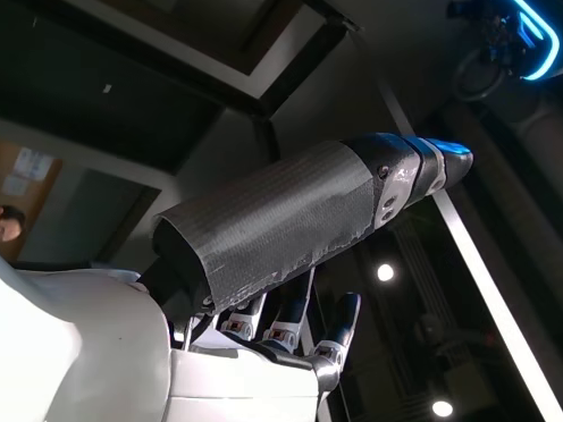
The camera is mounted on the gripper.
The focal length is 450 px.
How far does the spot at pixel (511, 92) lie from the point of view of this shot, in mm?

3125 mm

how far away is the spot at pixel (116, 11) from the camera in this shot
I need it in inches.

106 in

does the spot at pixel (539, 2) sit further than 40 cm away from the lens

No

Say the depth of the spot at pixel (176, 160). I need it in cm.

383 cm

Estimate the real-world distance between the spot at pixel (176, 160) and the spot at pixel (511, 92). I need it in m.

2.62 m

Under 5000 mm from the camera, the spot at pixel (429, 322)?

Yes

